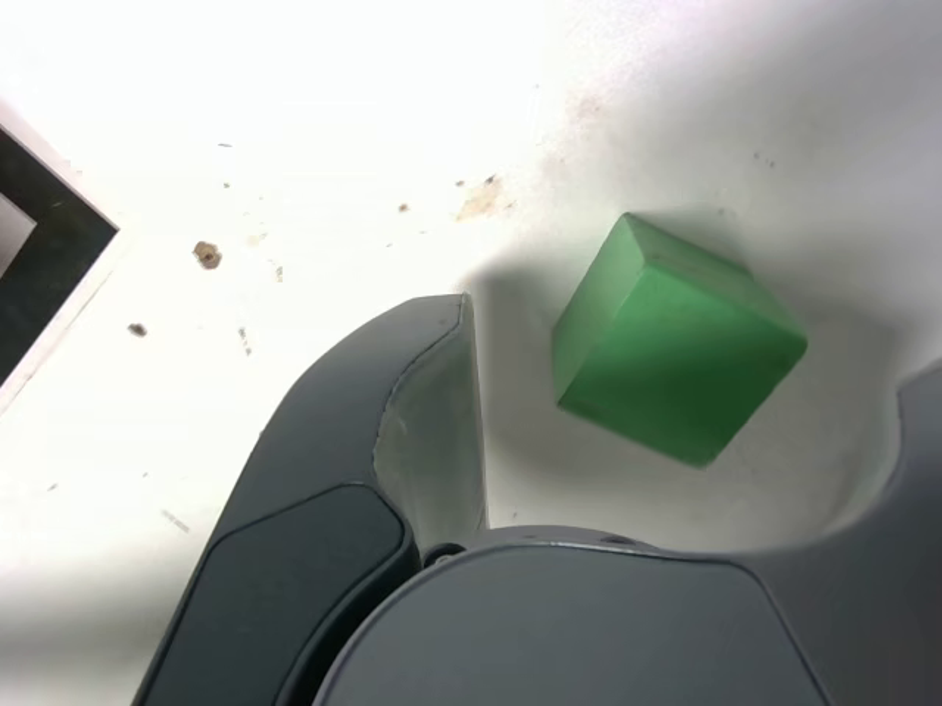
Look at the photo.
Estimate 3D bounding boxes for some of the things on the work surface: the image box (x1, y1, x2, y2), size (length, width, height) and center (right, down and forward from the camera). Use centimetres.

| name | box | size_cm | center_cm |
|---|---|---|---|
| green cube | [552, 215, 807, 466] | [4.1, 3.9, 4.1] | [4.6, -0.6, 14.1] |

